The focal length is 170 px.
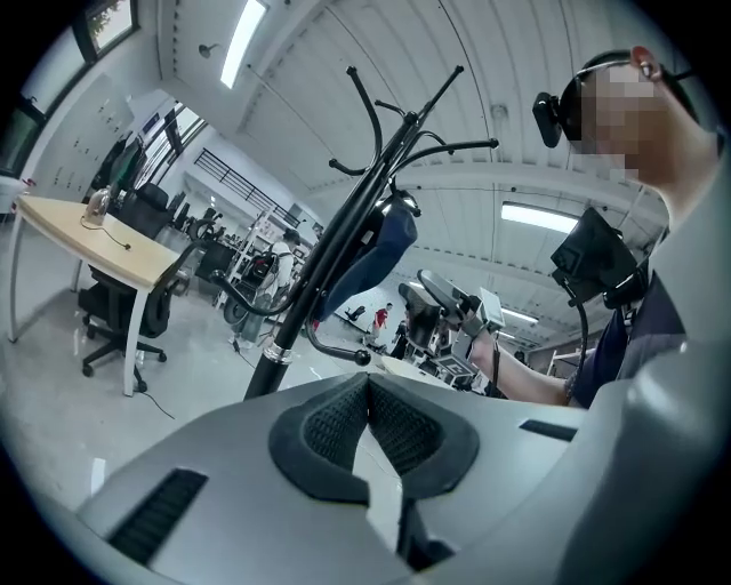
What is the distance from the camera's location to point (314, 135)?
1797 mm

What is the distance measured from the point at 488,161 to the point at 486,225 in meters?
0.99

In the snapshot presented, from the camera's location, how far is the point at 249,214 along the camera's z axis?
6.12 meters

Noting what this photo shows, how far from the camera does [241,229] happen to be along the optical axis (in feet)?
20.90

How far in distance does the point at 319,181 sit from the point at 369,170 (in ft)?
10.65

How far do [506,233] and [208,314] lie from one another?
438.4 cm

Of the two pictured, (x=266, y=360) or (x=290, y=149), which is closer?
(x=266, y=360)

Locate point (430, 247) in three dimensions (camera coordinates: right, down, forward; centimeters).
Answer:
(130.3, -89.5, 335.2)

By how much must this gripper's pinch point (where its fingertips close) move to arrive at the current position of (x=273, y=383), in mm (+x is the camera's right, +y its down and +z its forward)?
(-160, 99, 134)

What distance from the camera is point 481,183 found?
150.5cm

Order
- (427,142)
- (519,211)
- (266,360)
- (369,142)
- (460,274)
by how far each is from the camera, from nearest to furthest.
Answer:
(266,360) → (519,211) → (427,142) → (369,142) → (460,274)

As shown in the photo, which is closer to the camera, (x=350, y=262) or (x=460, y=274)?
(x=350, y=262)

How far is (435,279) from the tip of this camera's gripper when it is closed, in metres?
0.21

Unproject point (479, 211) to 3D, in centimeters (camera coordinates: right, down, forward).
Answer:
(146.0, -102.7, 188.9)

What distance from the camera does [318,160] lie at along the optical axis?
2.28 m

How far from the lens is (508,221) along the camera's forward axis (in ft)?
5.64

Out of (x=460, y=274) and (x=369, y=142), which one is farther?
(x=460, y=274)

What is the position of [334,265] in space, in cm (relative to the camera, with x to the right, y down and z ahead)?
(-5.1, -4.0, 26.6)

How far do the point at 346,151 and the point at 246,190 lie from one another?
257.16 inches

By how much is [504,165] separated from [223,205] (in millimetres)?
8508

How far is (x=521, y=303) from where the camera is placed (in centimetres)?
318.1

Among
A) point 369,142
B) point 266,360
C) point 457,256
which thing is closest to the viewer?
point 266,360

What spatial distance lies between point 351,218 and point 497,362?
341 millimetres

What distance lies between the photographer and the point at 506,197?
1.46 meters

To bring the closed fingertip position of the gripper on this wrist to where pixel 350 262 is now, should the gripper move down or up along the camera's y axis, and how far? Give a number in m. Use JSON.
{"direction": "up", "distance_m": 0.101}

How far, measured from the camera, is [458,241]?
2684mm

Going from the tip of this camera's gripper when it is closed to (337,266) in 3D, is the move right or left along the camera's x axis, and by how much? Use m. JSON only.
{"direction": "left", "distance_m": 0.054}
